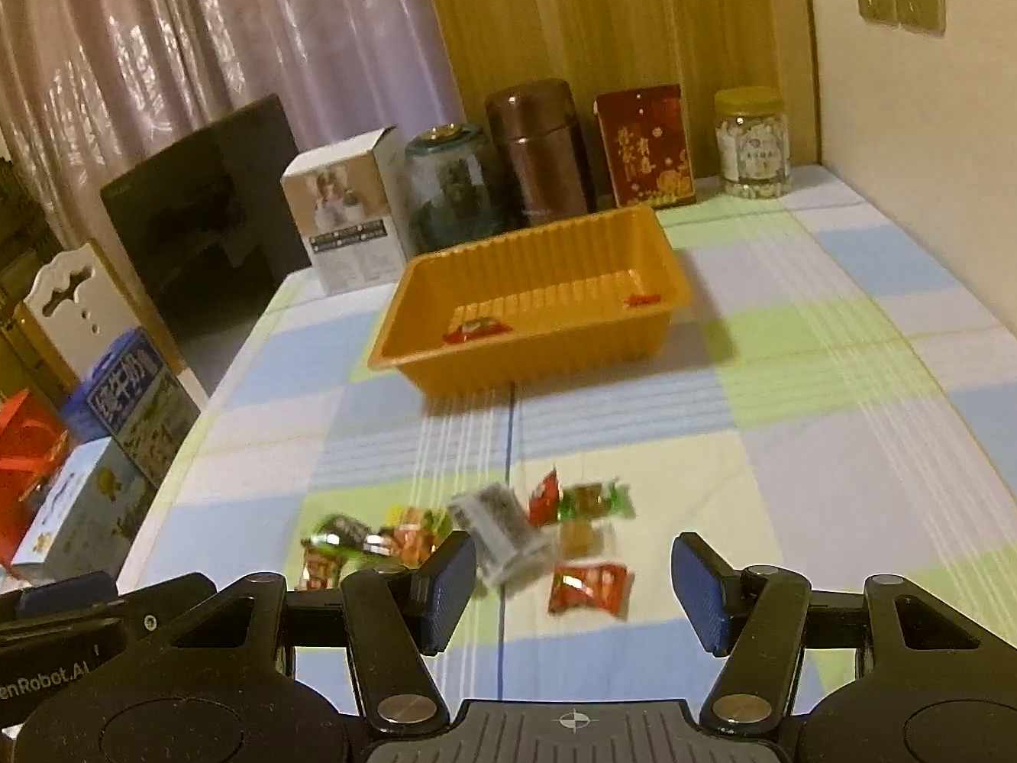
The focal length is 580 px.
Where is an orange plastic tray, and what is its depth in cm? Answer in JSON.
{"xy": [560, 283], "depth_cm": 61.1}
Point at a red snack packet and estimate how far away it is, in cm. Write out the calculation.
Position in the image: (598, 586)
Edges: (551, 587), (625, 589)
Apparent size = √((625 − 551)² + (589 − 587)²) = 74 px
Actual size ≈ 4.4 cm
Distance from the camera = focal length × actual size / apparent size = 580 × 4.4 / 74 = 34.5 cm
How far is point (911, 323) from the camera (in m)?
0.45
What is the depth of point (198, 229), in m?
0.82
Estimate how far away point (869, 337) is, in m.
0.45
